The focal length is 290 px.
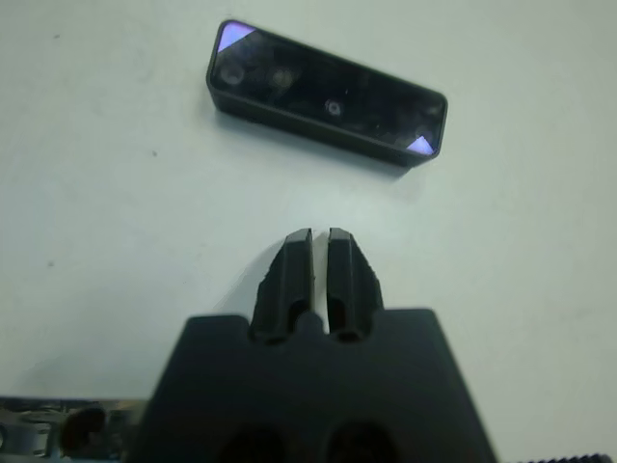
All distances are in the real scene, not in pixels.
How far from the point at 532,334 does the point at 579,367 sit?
0.124 feet

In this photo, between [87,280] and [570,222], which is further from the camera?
[570,222]

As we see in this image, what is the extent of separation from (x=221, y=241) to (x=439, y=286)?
0.321 feet

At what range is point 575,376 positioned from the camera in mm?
146

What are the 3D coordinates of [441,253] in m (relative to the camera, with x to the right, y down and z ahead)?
(0.056, 0.003, 0.132)

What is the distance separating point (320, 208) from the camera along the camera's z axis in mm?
122

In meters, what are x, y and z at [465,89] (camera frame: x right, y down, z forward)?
(0.070, -0.075, 0.135)

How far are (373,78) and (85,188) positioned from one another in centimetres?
11.7

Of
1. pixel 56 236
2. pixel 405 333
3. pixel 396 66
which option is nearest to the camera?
pixel 405 333

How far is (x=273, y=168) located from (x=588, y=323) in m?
0.179

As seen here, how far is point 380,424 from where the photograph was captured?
44mm

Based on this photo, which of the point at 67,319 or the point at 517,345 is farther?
the point at 517,345

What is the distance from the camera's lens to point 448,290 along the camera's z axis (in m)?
0.132

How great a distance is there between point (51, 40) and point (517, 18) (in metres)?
0.211

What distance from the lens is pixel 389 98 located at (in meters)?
0.111

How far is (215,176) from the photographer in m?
0.114

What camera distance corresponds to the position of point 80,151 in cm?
10.6

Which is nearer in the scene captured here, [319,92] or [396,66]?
[319,92]

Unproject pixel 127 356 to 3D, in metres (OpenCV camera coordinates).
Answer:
(-0.072, 0.041, 0.107)

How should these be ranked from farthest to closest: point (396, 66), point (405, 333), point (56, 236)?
point (396, 66) → point (56, 236) → point (405, 333)

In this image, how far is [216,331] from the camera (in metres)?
0.059

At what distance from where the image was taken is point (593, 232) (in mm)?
149

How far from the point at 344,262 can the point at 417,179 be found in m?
0.066
